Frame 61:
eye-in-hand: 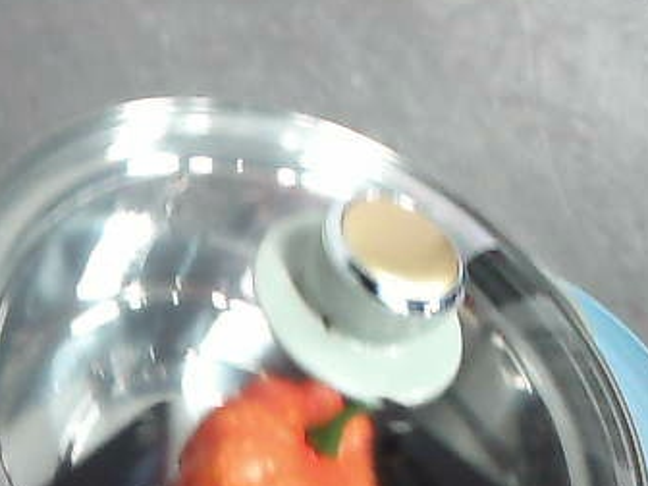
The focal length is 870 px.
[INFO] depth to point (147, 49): 61 cm
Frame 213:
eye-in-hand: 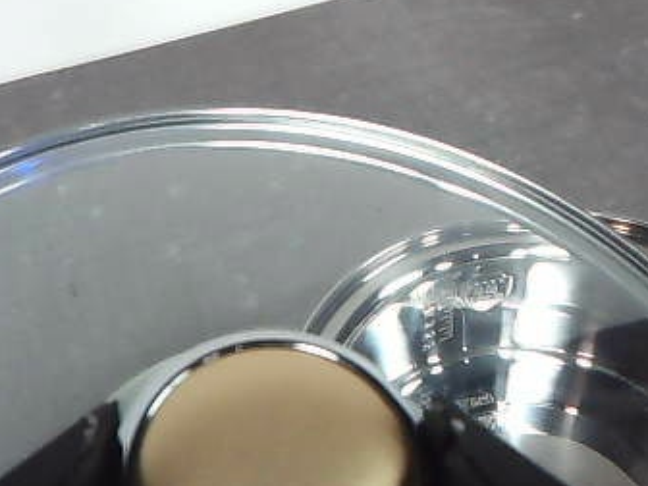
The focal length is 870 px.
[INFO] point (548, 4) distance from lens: 85 cm
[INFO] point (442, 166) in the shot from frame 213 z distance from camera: 21 cm
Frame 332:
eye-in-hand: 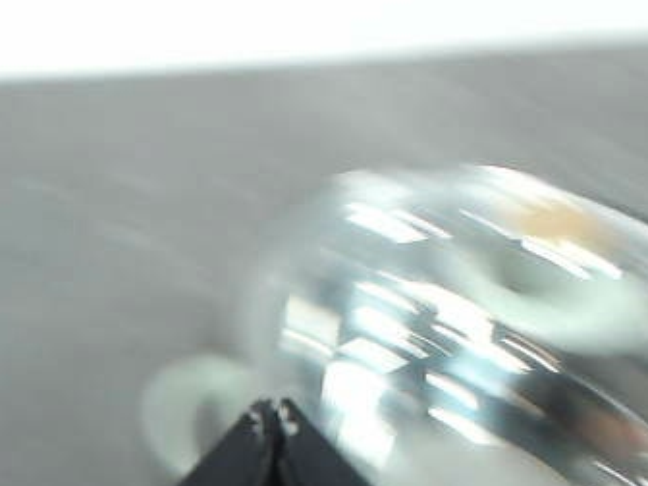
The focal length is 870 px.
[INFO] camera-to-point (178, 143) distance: 75 cm
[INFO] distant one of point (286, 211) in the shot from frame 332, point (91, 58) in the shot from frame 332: Point (91, 58) in the shot from frame 332
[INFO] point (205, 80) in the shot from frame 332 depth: 85 cm
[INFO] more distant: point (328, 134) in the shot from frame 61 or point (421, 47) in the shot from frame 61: Point (421, 47) in the shot from frame 61
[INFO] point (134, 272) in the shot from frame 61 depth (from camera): 36 cm
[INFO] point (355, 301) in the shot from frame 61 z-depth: 24 cm
